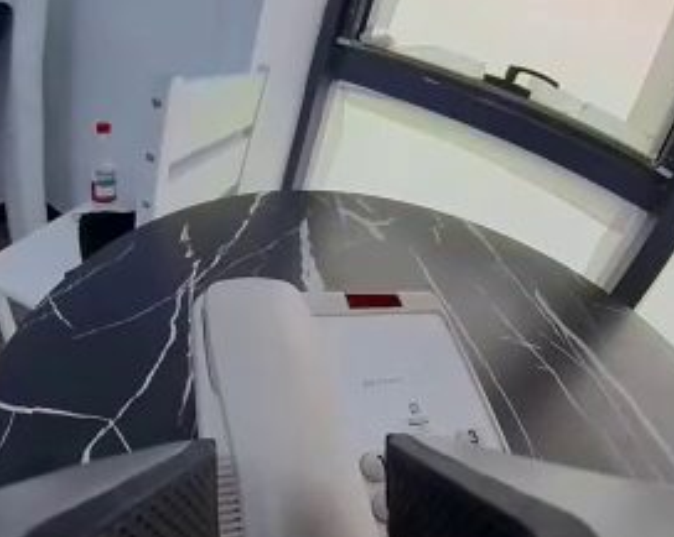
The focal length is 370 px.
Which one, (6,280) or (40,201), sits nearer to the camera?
(6,280)

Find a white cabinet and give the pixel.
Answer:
[199, 132]

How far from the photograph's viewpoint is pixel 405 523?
86 mm

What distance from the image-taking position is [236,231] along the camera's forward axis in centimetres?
39.8

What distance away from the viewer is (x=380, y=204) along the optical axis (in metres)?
0.577

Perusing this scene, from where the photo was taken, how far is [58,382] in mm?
193

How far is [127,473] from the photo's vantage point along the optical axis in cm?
6.4

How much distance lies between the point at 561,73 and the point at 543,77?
47 millimetres

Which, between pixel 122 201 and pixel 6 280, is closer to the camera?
pixel 6 280

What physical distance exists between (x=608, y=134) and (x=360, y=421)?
3.123ft

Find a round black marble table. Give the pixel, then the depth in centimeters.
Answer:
(100, 327), 23.9 centimeters

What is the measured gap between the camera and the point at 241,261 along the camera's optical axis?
356 millimetres

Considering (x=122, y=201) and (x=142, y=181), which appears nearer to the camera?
(x=142, y=181)

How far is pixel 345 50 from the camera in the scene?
89.4 centimetres

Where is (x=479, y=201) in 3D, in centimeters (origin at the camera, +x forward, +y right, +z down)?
(97.1, 38.5, -17.8)

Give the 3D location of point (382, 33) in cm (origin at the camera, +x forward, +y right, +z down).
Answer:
(90.2, 13.2, -63.2)

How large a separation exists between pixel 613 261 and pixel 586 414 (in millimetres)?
712

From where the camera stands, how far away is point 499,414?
0.287 m

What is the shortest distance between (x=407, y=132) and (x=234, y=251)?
767 millimetres
